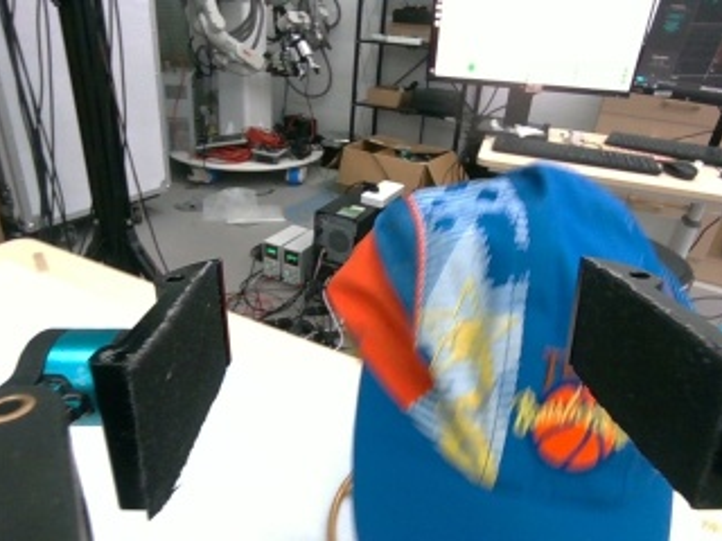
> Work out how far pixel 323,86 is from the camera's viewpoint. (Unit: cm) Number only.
318
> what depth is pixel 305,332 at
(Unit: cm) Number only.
161
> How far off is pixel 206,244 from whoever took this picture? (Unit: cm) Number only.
215
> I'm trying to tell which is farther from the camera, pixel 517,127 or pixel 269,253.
pixel 269,253
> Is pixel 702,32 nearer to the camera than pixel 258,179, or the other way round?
pixel 702,32
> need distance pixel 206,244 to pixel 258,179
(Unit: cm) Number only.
89
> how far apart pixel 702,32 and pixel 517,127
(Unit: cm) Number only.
53
